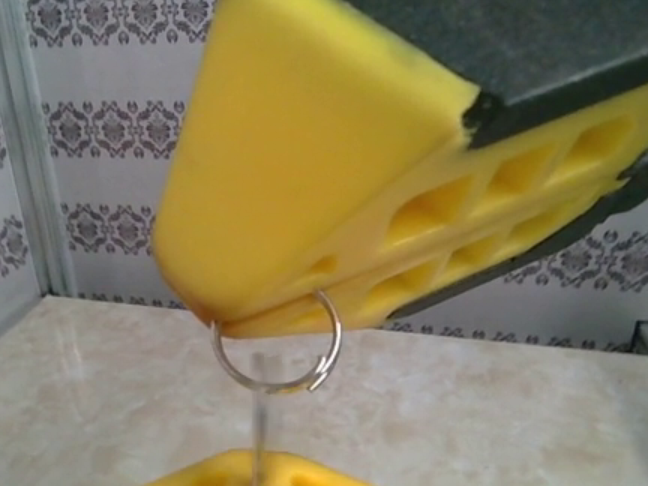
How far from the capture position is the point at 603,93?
64 millimetres

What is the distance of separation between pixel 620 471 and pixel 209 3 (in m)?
0.579

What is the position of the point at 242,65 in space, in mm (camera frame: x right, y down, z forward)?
(-9, -19, 65)

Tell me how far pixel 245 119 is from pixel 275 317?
0.025 meters

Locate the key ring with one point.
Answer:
(275, 345)

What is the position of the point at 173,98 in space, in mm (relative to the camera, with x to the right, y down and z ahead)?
(-175, -168, 677)

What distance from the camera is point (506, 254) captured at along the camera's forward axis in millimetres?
97

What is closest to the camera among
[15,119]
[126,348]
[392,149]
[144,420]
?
[392,149]

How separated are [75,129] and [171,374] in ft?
1.120

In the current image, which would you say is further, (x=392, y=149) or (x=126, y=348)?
(x=126, y=348)

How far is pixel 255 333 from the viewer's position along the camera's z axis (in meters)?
0.077

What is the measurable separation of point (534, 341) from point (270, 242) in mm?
704

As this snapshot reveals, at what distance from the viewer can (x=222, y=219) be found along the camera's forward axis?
6.7 cm

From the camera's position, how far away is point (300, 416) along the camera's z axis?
530 mm

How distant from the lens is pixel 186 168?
0.069 metres

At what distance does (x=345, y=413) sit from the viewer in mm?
534

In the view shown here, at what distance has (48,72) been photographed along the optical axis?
687mm

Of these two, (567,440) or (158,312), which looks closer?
(567,440)
